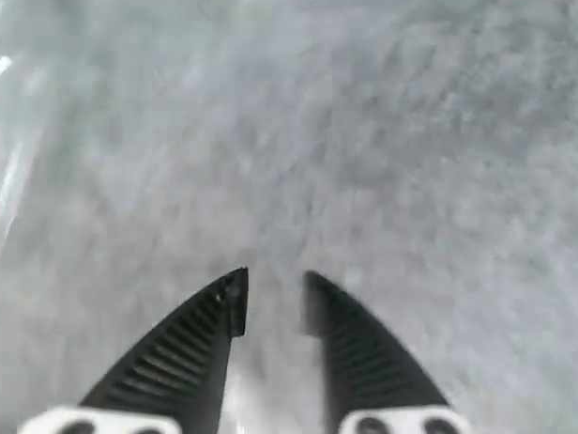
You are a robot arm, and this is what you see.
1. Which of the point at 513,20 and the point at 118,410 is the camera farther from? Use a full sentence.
Checking the point at 513,20 against the point at 118,410, the farther from the camera turns out to be the point at 513,20.
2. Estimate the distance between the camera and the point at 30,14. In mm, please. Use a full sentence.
The point at 30,14 appears at a camera distance of 133 mm.
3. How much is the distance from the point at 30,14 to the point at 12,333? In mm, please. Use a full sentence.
Measured point to point, the point at 30,14 and the point at 12,333 are 132 mm apart.
